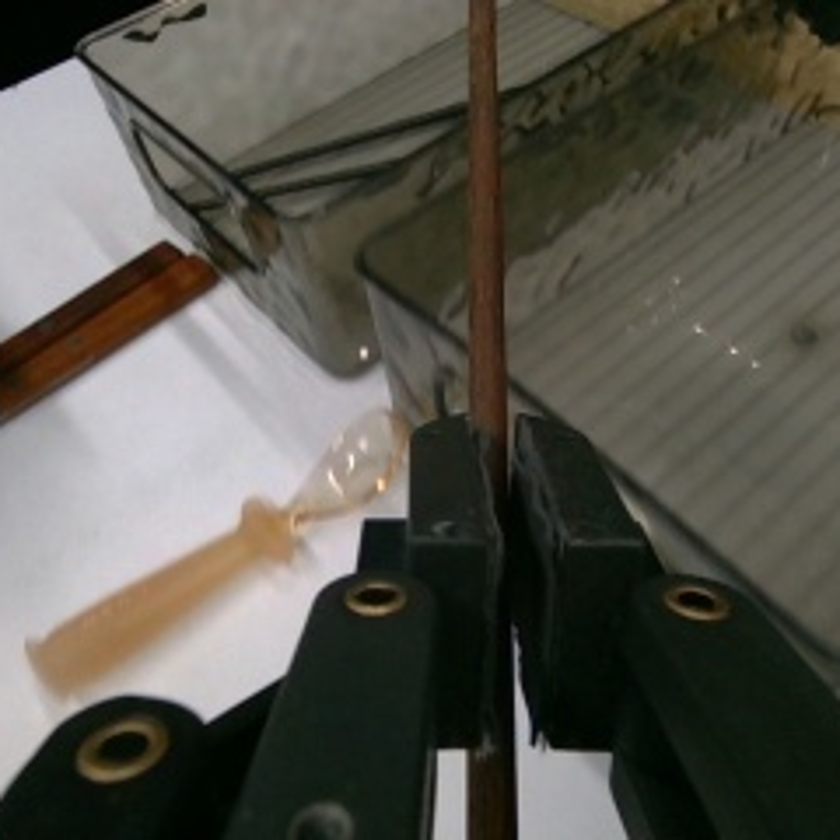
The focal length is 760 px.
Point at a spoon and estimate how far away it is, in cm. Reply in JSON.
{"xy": [99, 638], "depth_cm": 21.7}
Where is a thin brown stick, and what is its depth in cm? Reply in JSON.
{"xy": [491, 761], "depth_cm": 8.1}
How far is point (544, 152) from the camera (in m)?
0.255
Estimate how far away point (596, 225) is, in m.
0.285
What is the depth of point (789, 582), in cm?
21.6
